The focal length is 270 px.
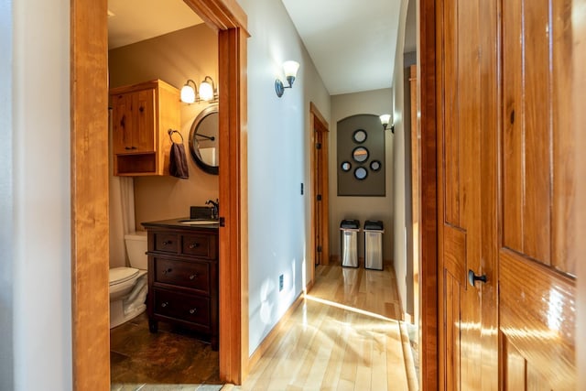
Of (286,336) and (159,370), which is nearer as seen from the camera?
(159,370)

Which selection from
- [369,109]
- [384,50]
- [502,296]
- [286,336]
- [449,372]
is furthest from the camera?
[369,109]

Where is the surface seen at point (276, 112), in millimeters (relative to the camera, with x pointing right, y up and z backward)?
(-127, 663, -2121)

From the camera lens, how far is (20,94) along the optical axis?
0.63 meters

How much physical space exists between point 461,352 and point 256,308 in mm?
1210

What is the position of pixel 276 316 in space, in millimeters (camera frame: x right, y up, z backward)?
(-133, -946, -2088)

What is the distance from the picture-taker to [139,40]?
270 cm

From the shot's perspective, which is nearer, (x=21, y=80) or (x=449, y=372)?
(x=21, y=80)

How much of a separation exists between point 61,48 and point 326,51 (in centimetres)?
282

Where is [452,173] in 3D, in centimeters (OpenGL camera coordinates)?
(56, 8, -93)

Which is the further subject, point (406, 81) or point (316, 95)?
point (316, 95)

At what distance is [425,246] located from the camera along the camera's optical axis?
1153 mm

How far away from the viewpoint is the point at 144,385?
152 centimetres

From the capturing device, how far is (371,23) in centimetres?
251

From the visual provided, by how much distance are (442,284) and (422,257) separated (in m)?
0.13

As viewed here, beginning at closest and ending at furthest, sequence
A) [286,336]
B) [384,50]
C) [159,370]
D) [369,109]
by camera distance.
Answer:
1. [159,370]
2. [286,336]
3. [384,50]
4. [369,109]

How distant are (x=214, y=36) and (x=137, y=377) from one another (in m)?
2.65

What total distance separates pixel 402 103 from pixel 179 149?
6.67 ft

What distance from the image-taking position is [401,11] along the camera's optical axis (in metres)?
2.18

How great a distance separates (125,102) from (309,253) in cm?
245

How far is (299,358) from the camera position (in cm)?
175

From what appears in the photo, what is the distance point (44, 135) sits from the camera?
0.67 m

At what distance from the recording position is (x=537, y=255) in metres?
0.45
